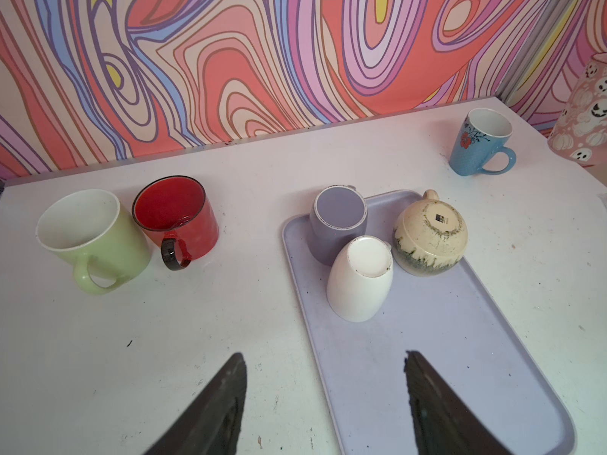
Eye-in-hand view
**To push the lilac mug located at (338, 221) toward the speckled cream mug located at (430, 236), which side of the lilac mug located at (338, 221) does my hand go on, left or right, from the camera's view?**
Left

**If you're looking at the speckled cream mug located at (430, 236) in the image and want to look at the lilac mug located at (338, 221) next, which way do you shift your gaze, right or left?**
Left

